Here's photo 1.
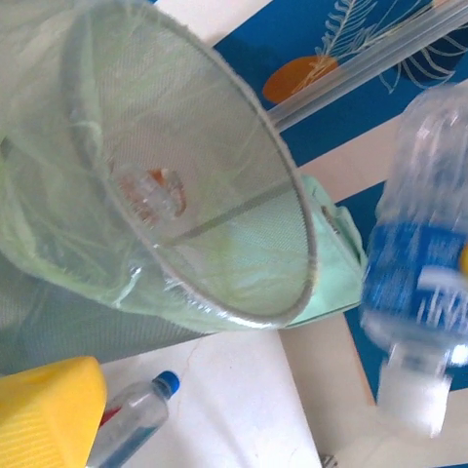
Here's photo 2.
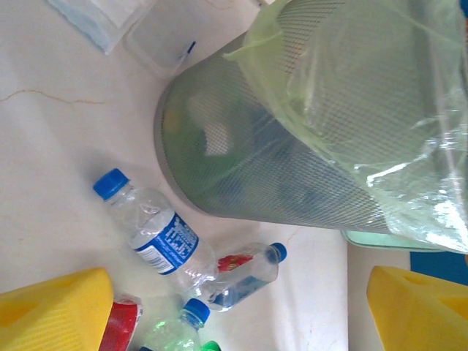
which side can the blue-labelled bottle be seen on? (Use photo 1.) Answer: right
